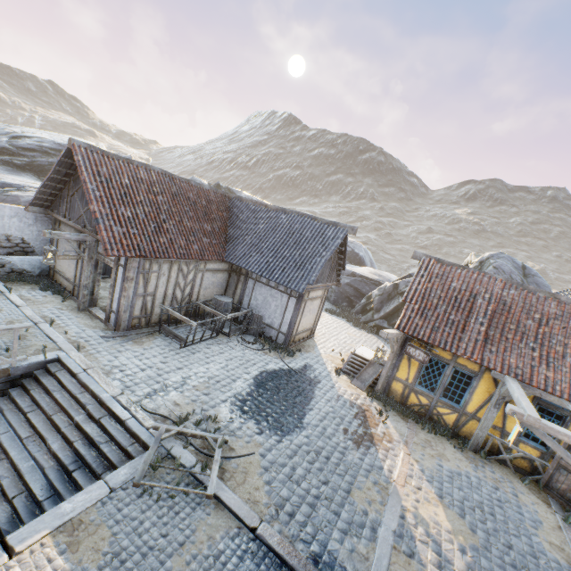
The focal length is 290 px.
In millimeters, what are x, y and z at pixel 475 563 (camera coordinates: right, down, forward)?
(3943, 5753, 5910)

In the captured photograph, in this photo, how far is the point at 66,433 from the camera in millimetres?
6625

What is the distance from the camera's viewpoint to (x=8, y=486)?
5.91 meters

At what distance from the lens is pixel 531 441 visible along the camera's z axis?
912cm

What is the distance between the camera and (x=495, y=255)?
1761cm

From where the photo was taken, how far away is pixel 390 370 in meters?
11.2

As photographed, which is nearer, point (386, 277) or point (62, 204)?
point (62, 204)

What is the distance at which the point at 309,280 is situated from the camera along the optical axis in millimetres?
11750

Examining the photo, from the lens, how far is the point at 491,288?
35.2 feet

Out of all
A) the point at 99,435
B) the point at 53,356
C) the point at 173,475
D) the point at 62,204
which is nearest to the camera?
the point at 173,475

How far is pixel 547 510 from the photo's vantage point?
26.2 feet

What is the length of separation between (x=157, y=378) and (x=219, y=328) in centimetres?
386

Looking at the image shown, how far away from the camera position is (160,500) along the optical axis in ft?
17.5

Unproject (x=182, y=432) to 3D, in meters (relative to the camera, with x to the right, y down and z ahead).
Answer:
(-2.43, 3.47, 6.74)

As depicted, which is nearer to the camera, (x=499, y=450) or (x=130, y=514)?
(x=130, y=514)

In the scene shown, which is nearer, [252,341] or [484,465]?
[484,465]

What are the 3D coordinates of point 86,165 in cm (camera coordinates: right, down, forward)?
(-664, -400, 951)

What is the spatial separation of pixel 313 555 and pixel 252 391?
4.67 m

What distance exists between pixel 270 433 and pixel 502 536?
594 centimetres

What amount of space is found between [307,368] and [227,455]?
572cm

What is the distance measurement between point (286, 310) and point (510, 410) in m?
8.33

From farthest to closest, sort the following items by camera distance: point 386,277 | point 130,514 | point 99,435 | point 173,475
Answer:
point 386,277 > point 99,435 > point 173,475 > point 130,514

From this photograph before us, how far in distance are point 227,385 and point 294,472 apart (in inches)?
135
